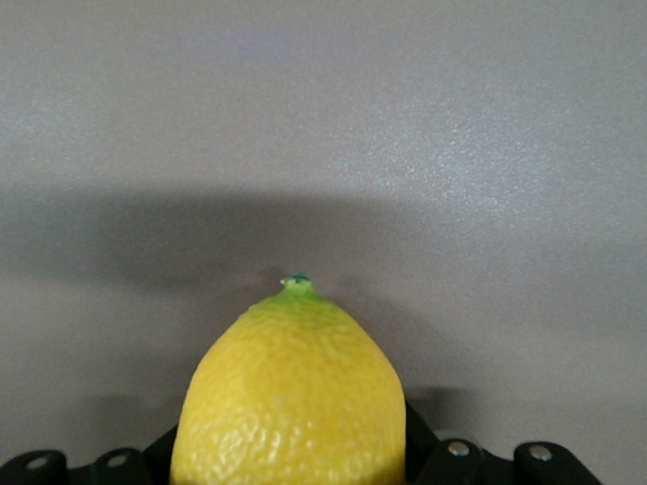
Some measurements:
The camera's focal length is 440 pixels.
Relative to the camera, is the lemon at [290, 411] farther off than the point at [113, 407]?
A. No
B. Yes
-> A
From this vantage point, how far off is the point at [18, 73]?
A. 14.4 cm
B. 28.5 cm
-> A
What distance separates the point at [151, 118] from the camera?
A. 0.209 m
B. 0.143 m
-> B
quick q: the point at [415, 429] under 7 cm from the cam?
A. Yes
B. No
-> B
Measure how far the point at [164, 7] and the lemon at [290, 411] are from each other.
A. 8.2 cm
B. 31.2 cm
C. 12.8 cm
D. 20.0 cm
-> C
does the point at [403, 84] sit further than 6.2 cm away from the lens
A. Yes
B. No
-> A
